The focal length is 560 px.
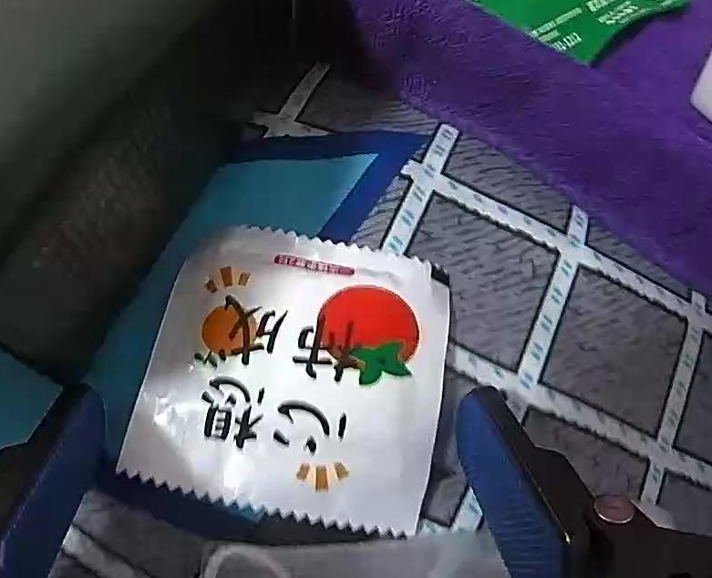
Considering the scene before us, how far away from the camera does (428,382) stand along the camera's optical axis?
0.12 m

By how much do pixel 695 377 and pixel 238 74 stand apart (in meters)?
0.14

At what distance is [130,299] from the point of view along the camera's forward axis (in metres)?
0.12

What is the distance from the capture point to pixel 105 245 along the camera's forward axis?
0.10 m

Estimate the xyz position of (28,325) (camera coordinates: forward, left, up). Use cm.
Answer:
(8.8, 5.8, -0.8)

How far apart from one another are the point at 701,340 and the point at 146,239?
0.478 ft

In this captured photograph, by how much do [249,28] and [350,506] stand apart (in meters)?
0.11

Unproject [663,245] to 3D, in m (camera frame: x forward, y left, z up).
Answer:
(0.136, -0.084, 0.010)

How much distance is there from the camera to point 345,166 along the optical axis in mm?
144

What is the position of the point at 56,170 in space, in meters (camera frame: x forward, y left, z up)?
(0.079, 0.047, 0.018)

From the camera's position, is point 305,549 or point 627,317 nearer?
point 305,549

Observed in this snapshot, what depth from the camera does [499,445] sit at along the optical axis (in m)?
0.10

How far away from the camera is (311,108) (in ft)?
0.49

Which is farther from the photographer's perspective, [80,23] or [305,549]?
[305,549]

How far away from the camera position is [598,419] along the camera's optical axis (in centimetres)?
12.4

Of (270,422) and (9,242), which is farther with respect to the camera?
(270,422)

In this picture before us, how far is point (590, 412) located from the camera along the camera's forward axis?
0.12 meters

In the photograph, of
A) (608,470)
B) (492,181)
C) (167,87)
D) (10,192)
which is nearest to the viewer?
(10,192)

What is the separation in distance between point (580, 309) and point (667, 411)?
3.7 cm

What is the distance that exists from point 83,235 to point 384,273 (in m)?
0.07

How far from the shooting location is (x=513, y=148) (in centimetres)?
14.4

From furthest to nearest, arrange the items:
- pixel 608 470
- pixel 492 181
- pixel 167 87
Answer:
pixel 492 181, pixel 608 470, pixel 167 87

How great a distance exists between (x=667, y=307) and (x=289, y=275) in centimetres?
10.1
